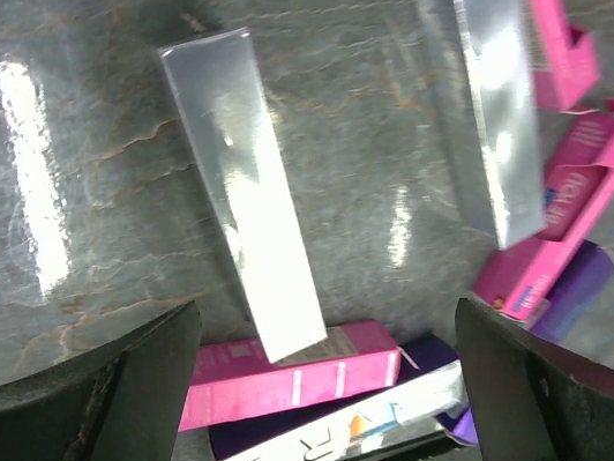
Query: In the photo, does the hot pink carton seen at x=604, y=145 need to be moved right or left to come in line with the stationary gripper?
[A] left [B] right
Result: A
Query: Determine whether the silver-grey box seen at x=470, y=15 lies to the right or left of the gripper in image coordinates.
[A] right [B] left
Result: A
Query: In image coordinates, must the silver-grey box seen at x=470, y=15 move up or down to reach the hot pink carton seen at x=604, y=145?
[A] down [B] up
Result: A
